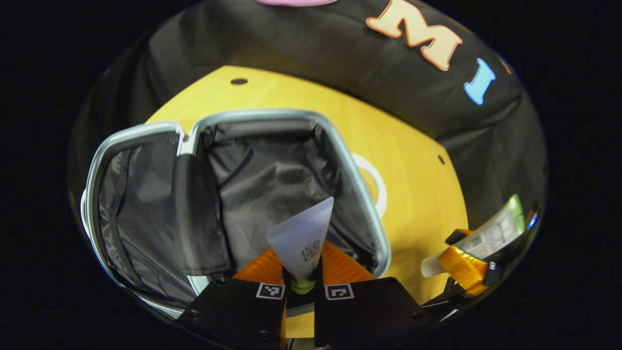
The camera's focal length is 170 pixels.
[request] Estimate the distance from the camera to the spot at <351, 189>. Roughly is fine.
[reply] 230 millimetres
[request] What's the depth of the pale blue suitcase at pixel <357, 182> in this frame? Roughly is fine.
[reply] 227 millimetres
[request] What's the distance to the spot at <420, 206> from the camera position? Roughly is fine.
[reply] 341 millimetres
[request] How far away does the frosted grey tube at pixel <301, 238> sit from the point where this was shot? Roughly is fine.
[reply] 74 millimetres
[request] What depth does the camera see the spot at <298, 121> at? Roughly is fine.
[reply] 257 millimetres
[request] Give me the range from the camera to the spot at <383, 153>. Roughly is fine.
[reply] 389 millimetres
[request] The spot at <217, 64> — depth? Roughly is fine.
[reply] 388 millimetres
